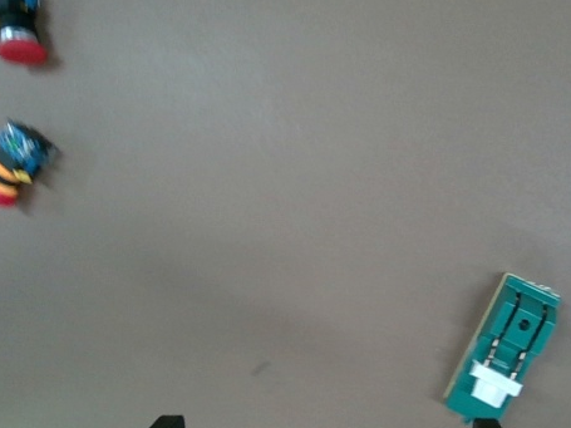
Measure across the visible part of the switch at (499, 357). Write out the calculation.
Real size ≈ 12.2 cm
Endpoints: (467, 421), (536, 285)
Size in the image = √((536 - 467)² + (421 - 285)²) = 153 px
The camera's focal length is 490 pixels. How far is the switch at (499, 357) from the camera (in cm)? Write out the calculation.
Distance = focal length × real size / size in the image = 490 × 12.2 / 153 = 39.1 cm
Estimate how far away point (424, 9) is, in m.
0.400
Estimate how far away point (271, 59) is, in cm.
42.2
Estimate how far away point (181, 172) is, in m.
0.442
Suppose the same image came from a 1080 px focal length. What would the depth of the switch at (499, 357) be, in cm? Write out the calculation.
Distance = focal length × real size / size in the image = 1080 × 12.2 / 153 = 86.1 cm
